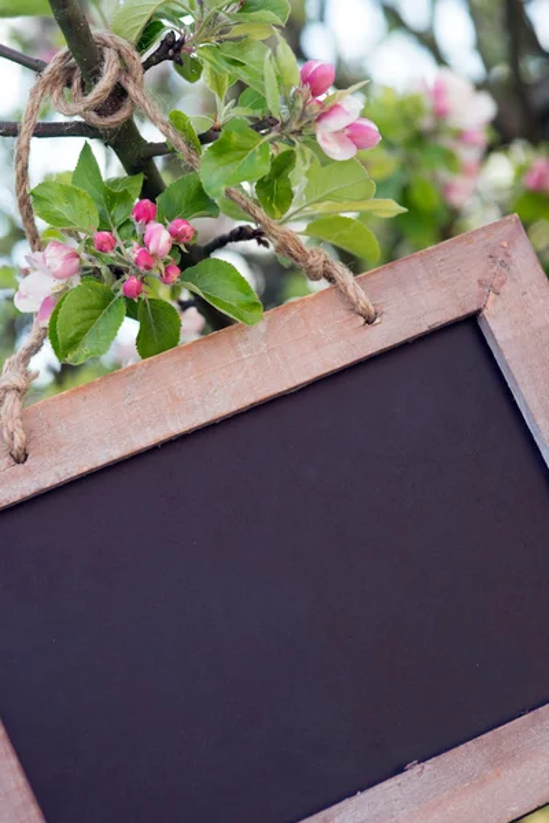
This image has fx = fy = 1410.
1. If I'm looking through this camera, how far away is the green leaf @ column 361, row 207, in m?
0.634 m
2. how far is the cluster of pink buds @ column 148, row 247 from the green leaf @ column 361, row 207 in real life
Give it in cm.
10.8 cm
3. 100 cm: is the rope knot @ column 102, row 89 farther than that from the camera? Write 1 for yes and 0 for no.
0
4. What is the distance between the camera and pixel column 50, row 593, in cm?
59.9 cm
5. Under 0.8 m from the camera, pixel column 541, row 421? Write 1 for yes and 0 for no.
1
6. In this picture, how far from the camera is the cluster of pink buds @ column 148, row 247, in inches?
22.9 in
